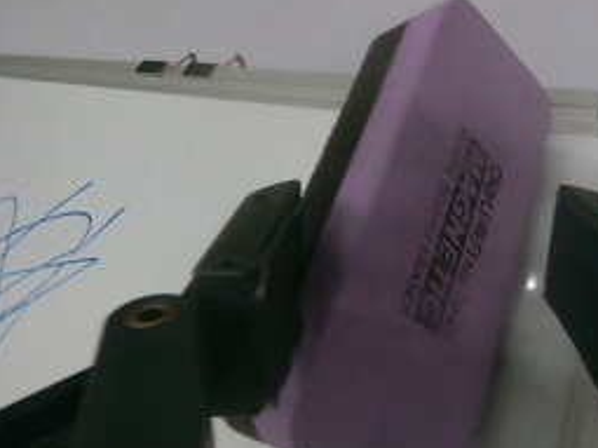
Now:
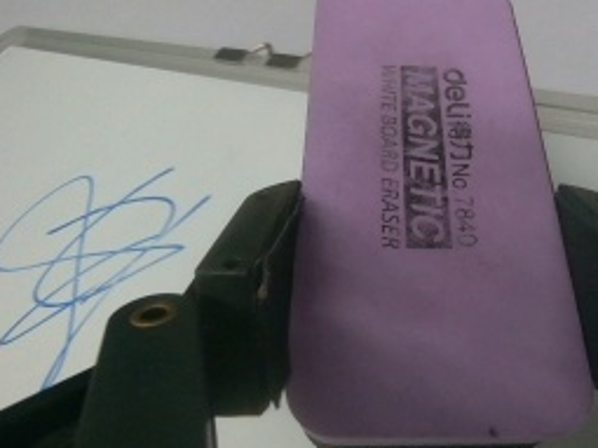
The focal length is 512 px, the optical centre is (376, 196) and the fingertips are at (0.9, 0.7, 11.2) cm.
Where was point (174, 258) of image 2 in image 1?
[88, 271]
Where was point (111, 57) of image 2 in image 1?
[40, 77]
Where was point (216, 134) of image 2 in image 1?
[135, 146]
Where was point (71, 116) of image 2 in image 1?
[1, 137]
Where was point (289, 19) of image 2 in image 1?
[216, 29]
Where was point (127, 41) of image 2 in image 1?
[57, 60]
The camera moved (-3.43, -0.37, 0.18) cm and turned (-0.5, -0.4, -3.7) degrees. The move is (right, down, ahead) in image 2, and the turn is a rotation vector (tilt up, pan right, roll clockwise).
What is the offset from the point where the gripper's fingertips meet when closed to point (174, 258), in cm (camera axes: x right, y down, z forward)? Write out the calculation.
Match in image 1: (88, 271)
Lens distortion: small
Without the rotation = (88, 271) rotated by (0.5, 0.4, 3.7) degrees = (89, 248)
Parallax in x = 89 - 174 = -85 px
Pixels from centre = 89 - 376 = -287 px
Depth = (focal length · move right - pixels from centre · move ahead) / parallax = (512 · (-3.43) - (-287) · 0.18) / (-85) = (-1756.16 - (-51.66)) / (-85) = -1704.5 / (-85) = 20.1 cm
Right of the camera = (x - centre x) · depth / focal length = (174 - 376) · 20.1 / 512 = -7.9 cm
Down from the camera = (y - centre y) · depth / focal length = (258 - 196) · 20.1 / 512 = 2.4 cm
From the fingertips = (right, down, depth) - fingertips = (-7.9, 2.4, 20.1) - (0.9, 0.7, 11.2) = (-8.8, 1.7, 8.9) cm
Is that point where the fingertips would close? no
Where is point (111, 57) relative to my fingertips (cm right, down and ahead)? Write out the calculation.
Match in image 1: (40, 77)
Lens distortion: small
Without the rotation = (40, 77) rotated by (0.5, 0.4, 3.7) degrees = (53, 52)
Parallax in x = 53 - 111 = -58 px
Pixels from centre = 53 - 376 = -323 px
Depth = (focal length · move right - pixels from centre · move ahead) / parallax = (512 · (-3.43) - (-323) · 0.18) / (-58) = (-1756.16 - (-58.14)) / (-58) = -1698.02 / (-58) = 29.3 cm
Right of the camera = (x - centre x) · depth / focal length = (111 - 376) · 29.3 / 512 = -15.2 cm
Down from the camera = (y - centre y) · depth / focal length = (57 - 196) · 29.3 / 512 = -8.0 cm
From the fingertips = (right, down, depth) - fingertips = (-15.2, -8.0, 29.3) - (0.9, 0.7, 11.2) = (-16.1, -8.7, 18.1) cm
Is that point where the fingertips would close? no
